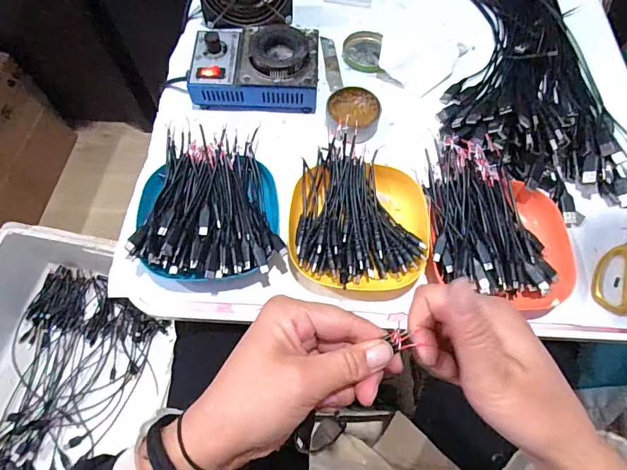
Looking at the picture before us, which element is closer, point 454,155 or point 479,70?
point 454,155

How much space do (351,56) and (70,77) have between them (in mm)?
811

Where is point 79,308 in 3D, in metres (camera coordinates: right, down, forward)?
(-0.506, 0.160, 0.890)

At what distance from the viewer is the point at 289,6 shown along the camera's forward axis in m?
0.553

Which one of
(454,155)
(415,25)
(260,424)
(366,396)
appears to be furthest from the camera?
(415,25)

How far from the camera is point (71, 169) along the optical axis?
1062mm

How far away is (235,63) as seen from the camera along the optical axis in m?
0.483

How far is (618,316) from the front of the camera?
40.5 centimetres

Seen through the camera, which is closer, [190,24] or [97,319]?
[190,24]

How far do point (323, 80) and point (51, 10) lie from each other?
0.747 meters

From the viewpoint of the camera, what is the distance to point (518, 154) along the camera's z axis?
46.0cm

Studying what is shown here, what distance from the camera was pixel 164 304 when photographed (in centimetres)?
40.5

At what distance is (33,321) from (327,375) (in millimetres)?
905

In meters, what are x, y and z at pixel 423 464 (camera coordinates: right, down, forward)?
(0.116, 0.243, 0.434)

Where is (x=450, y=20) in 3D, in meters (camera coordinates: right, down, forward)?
(0.184, -0.289, 0.552)

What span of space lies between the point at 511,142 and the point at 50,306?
3.083 feet

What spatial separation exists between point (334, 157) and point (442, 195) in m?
0.118

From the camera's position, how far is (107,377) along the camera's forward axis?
842 mm

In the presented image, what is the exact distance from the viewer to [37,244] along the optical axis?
2.908 ft

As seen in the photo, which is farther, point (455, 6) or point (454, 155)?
point (455, 6)

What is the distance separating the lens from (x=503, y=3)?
0.569 m

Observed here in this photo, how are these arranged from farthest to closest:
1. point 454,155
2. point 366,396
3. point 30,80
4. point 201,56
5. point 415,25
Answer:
point 30,80 > point 415,25 > point 201,56 > point 454,155 > point 366,396

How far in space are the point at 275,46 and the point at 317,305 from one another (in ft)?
1.170
